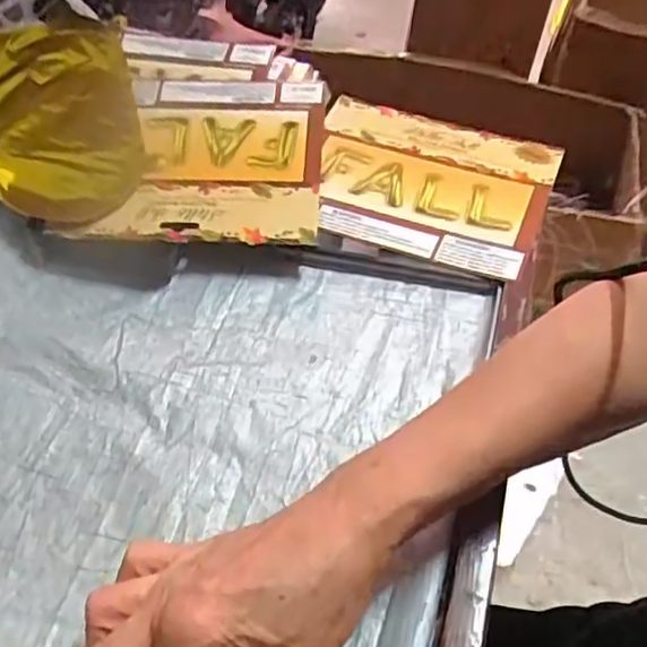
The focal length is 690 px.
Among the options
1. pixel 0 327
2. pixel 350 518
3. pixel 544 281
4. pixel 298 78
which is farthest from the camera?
pixel 544 281

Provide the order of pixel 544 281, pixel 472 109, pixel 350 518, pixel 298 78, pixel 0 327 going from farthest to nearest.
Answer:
pixel 472 109 > pixel 544 281 > pixel 298 78 > pixel 0 327 > pixel 350 518

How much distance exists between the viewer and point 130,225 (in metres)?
0.481

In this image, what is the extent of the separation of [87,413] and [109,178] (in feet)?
0.614

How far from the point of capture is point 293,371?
43.5 centimetres

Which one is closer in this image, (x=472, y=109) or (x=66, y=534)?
(x=66, y=534)

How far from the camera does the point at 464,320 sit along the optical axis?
1.533 ft

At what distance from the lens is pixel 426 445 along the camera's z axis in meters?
0.313

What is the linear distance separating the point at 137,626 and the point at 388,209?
34.5cm

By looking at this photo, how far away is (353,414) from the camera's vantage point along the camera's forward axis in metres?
0.415

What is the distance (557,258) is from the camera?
1.009 m

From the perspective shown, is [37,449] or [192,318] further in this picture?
[192,318]

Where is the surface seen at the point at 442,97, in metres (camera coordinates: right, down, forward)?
(0.205, -0.386, 1.239)

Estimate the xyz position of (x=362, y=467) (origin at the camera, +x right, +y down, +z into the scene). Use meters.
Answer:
(0.017, 0.066, 0.306)

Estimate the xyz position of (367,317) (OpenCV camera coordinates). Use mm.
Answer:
(29, -3, 467)

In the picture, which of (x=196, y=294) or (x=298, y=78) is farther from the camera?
(x=298, y=78)

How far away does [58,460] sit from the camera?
0.387 m

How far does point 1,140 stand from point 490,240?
1.241 feet

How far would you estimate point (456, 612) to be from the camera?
1.083 ft

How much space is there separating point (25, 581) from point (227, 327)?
0.646 ft

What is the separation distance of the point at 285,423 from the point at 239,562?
13.5 cm

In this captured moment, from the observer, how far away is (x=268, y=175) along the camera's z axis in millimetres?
505

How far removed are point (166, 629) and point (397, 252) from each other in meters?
0.309
